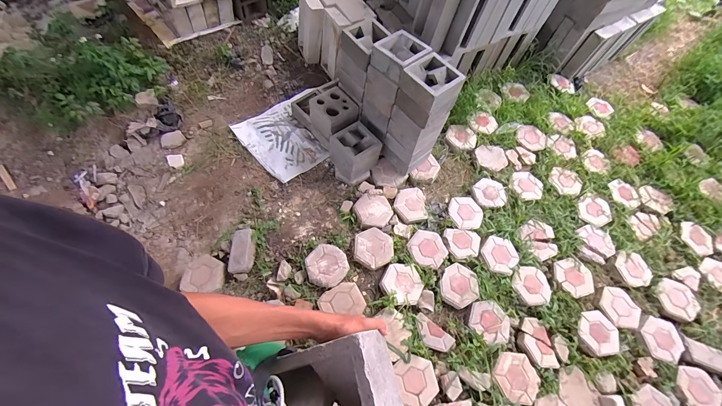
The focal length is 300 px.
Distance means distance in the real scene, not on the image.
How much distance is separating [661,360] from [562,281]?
504 mm

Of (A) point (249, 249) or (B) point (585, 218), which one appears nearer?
(A) point (249, 249)

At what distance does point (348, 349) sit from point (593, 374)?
1.49m

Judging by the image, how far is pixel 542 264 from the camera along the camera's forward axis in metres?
1.57

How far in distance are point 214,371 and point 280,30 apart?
2.37m

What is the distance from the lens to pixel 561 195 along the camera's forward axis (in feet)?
5.67

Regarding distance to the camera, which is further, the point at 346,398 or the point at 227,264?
the point at 227,264

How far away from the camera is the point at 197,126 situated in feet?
5.70

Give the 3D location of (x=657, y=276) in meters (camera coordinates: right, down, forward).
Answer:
(1.541, 0.380, 1.578)

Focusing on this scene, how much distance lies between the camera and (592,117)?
197.6 centimetres

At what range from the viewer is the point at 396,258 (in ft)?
4.97

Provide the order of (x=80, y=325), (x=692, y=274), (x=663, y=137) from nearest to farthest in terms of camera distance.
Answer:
(x=80, y=325), (x=692, y=274), (x=663, y=137)

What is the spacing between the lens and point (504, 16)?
1649 millimetres

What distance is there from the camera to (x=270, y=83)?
6.607ft

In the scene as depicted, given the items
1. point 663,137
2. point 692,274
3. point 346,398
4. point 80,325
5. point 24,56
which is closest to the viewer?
point 80,325

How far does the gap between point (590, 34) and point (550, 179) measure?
1002mm

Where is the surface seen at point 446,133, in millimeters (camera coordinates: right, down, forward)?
(529, -430, 1882)

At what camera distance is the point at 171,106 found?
1.76 metres

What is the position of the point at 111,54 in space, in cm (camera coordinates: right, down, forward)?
(-124.9, -74.4, 151.5)

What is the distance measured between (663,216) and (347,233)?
1.78 metres

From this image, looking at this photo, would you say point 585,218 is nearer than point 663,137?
Yes

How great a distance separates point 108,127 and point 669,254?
310.0 centimetres

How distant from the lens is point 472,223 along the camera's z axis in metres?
1.65
